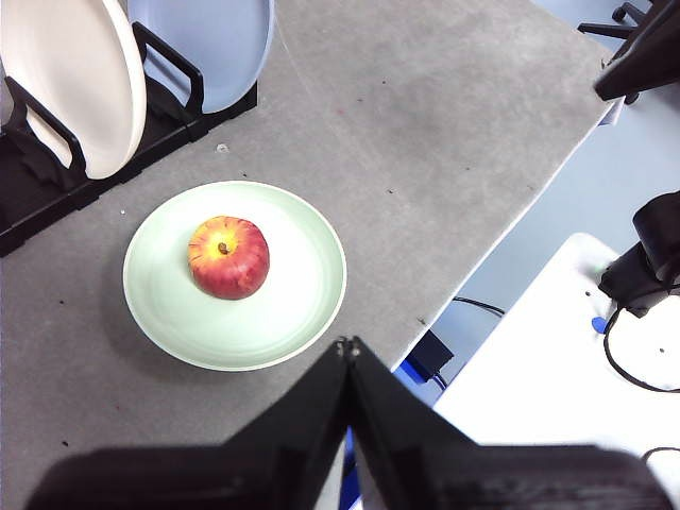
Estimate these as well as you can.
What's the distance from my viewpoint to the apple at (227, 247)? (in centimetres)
40.7 centimetres
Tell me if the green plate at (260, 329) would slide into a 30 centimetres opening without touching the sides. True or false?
true
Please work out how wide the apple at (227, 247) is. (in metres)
0.067 metres
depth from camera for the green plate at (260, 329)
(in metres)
0.438 metres
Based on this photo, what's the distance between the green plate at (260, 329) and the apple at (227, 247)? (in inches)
3.3 inches
